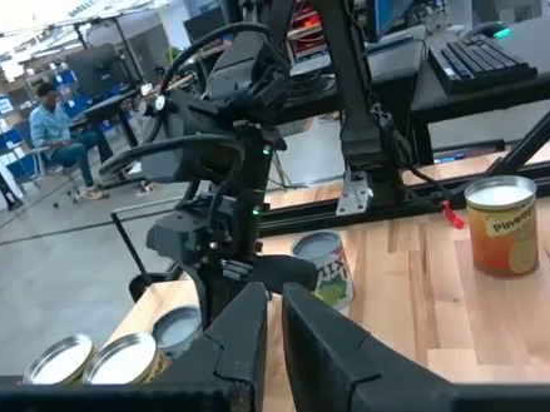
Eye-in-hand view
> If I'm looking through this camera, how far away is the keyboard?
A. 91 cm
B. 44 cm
A. 91 cm
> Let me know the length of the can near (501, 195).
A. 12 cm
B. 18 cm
A. 12 cm
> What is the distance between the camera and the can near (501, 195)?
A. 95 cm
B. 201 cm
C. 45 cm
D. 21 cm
C. 45 cm
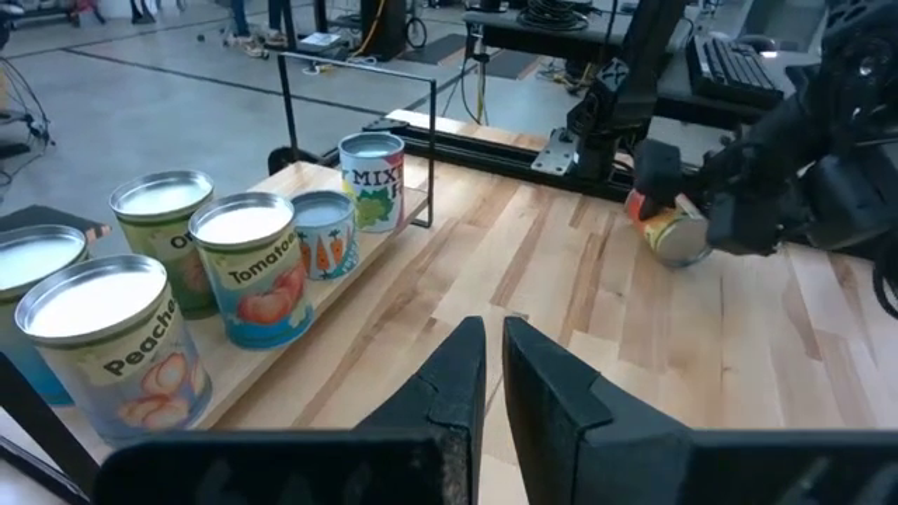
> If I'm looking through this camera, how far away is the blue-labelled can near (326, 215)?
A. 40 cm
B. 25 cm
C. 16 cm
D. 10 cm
A. 40 cm
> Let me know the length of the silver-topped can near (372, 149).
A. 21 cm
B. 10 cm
B. 10 cm
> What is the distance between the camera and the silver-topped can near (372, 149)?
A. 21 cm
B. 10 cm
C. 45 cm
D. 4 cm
C. 45 cm
